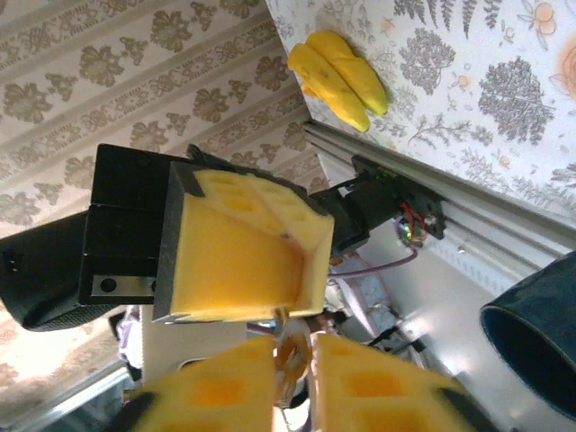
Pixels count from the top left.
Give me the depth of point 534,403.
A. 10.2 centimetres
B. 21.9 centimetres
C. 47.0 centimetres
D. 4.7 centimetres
C
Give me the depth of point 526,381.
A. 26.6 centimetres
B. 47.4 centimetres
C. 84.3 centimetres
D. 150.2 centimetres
A
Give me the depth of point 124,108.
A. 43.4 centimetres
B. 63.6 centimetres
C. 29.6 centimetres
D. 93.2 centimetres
B
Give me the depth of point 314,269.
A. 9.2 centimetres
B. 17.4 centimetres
A
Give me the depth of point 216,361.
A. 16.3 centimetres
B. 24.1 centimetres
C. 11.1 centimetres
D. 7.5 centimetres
D
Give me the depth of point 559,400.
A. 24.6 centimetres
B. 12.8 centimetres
A
